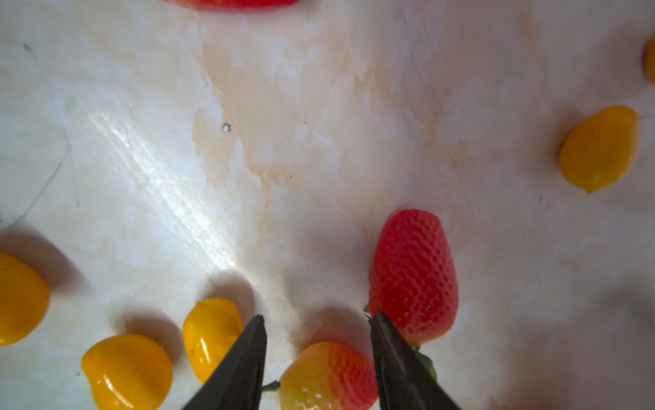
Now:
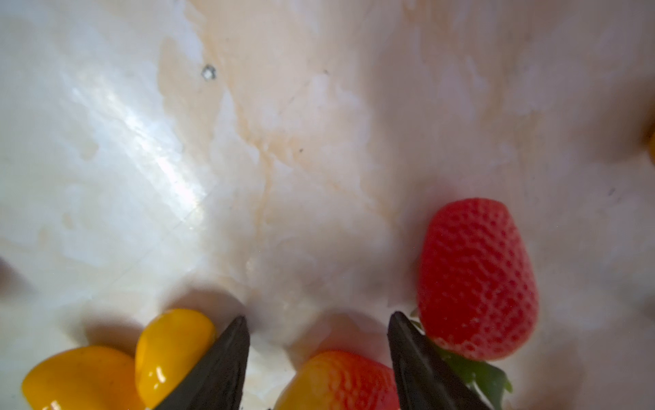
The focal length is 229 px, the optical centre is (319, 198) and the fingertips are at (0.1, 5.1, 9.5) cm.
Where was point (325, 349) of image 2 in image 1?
[320, 338]
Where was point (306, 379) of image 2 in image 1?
[308, 364]
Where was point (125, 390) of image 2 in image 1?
[158, 366]
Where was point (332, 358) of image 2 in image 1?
[327, 347]
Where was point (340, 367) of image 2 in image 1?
[334, 355]
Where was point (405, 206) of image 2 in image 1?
[373, 216]
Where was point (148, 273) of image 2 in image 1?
[177, 273]
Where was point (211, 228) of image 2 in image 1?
[226, 236]
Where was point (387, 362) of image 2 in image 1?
[369, 354]
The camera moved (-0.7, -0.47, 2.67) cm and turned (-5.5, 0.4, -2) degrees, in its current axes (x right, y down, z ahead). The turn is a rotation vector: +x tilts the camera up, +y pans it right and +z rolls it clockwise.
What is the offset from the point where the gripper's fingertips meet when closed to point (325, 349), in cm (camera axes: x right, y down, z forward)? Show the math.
Match in image 1: (320, 338)
Lens distortion: small
Corrected for the turn = (320, 338) rotated by (5.5, -0.4, 2) degrees = (314, 309)
Disparity in y = 309 - 349 = -40 px
Pixels from centre = 309 - 198 = 111 px
Depth = (focal length · move down - pixels from centre · move ahead) / disparity = (229 · (-0.47) - 111 · 2.67) / (-40) = (-107.63 - 296.37) / (-40) = -404 / (-40) = 10.1 cm
Right of the camera ≈ 0.2 cm
Down from the camera ≈ 6.2 cm
From the fingertips = (right, down, depth) - fingertips = (0.2, 6.2, 10.1) - (0.1, 5.1, 9.5) = (0.1, 1.1, 0.6) cm
Between the fingers? maybe
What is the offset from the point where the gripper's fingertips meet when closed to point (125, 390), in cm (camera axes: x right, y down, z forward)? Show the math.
Match in image 1: (158, 366)
Lens distortion: small
Corrected for the turn = (158, 366) rotated by (5.5, -0.4, 2) degrees = (160, 330)
Disparity in y = 330 - 390 = -60 px
Pixels from centre = 330 - 198 = 132 px
Depth = (focal length · move down - pixels from centre · move ahead) / disparity = (229 · (-0.47) - 132 · 2.67) / (-60) = (-107.63 - 352.44) / (-60) = -460.07 / (-60) = 7.7 cm
Right of the camera ≈ -6.5 cm
Down from the camera ≈ 6.0 cm
From the fingertips = (right, down, depth) - fingertips = (-6.5, 6.0, 7.7) - (0.1, 5.1, 9.5) = (-6.6, 0.9, -1.8) cm
Between the fingers? no
